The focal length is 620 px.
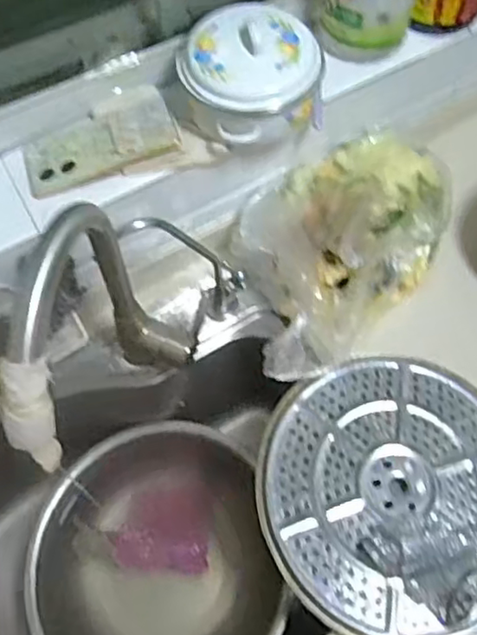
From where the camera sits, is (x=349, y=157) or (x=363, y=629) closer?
(x=363, y=629)

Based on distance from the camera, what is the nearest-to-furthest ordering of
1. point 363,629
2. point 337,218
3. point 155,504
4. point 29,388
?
1. point 29,388
2. point 363,629
3. point 337,218
4. point 155,504

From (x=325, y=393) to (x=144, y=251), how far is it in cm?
28.3

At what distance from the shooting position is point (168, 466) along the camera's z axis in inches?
34.34

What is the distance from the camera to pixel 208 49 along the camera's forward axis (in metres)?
0.645

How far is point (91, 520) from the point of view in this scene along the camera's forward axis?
0.844 meters

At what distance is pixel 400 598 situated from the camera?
0.631 metres

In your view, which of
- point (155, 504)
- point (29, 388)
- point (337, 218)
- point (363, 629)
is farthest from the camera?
point (155, 504)

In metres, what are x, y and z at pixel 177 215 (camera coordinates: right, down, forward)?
(-0.090, -0.152, 0.906)

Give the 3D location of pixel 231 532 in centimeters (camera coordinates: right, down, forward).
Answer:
(-0.9, 27.7, 85.9)

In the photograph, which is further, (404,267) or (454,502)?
(404,267)

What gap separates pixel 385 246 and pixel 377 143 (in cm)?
13.8

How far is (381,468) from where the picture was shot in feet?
2.262

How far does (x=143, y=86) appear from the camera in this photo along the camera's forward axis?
0.702 meters

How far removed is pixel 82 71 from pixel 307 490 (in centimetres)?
52.5

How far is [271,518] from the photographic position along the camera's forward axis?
66.6 cm

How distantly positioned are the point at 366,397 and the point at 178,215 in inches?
15.04

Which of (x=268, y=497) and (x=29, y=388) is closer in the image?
(x=29, y=388)

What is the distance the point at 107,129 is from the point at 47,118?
0.277ft

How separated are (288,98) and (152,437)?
19.23 inches

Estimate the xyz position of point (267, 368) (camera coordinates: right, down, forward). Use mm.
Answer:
(27, 46, 600)

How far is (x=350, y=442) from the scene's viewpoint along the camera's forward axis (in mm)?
701

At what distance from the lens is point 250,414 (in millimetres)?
920
